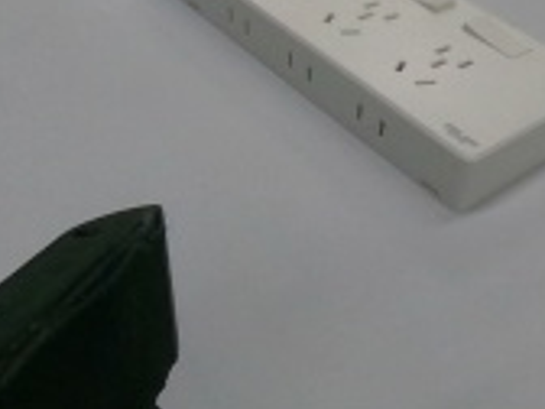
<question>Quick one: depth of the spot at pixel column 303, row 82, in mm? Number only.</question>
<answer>293</answer>
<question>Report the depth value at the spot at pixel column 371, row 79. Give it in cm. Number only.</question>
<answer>26.2</answer>
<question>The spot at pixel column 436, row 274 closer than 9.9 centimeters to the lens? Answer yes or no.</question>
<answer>No</answer>
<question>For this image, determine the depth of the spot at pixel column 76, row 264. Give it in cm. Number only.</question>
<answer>8.1</answer>
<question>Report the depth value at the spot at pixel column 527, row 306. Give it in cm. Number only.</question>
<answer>21.4</answer>
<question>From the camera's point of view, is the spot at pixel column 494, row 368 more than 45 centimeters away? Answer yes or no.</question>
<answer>No</answer>
